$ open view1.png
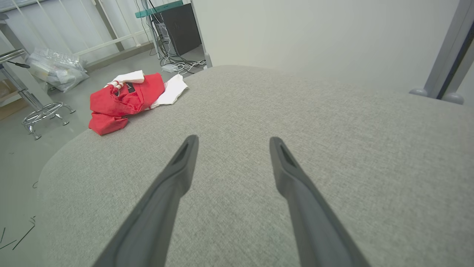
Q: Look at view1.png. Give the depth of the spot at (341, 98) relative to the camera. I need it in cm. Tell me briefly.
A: Looks like 26.3 centimeters.
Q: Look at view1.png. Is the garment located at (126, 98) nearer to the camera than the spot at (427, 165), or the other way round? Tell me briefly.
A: Should be the spot at (427, 165).
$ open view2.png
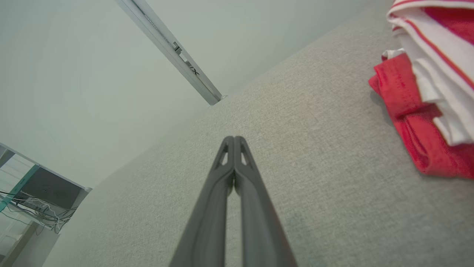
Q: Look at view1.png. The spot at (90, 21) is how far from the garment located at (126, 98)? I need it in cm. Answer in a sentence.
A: That's roughly 261.5 centimeters.
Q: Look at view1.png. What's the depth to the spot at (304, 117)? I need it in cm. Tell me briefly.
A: Depth: 23.5 centimeters.
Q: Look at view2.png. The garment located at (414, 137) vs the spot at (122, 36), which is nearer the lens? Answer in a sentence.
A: It's the garment located at (414, 137).
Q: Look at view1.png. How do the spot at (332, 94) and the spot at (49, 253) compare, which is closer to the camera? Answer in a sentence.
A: That's the spot at (49, 253).
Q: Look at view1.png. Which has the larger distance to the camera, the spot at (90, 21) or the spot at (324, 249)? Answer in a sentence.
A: The spot at (90, 21) is the farther one.
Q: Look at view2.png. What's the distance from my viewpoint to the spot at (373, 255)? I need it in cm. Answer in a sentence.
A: That's 11.1 centimeters.
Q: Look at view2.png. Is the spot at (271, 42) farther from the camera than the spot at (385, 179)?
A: yes
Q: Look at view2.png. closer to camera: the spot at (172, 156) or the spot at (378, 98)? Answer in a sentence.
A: The spot at (378, 98) is nearer.
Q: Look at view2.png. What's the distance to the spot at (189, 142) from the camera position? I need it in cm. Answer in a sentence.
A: That's 35.0 centimeters.
